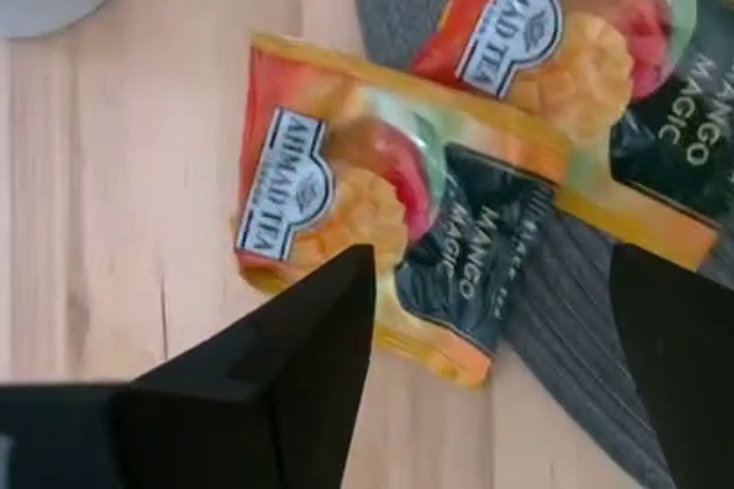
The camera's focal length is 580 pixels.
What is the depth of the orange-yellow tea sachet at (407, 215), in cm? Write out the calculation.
Actual size ~ 6.6 cm
Opposite edges: (241, 153), (523, 259)
Size in pixels = sqrt((523 - 241)**2 + (259 - 153)**2) = 301 px
Distance = focal length * actual size / size in pixels = 580 * 6.6 / 301 = 12.7 cm
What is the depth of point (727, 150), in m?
0.116
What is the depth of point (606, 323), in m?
0.123
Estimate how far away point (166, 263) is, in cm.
14.9
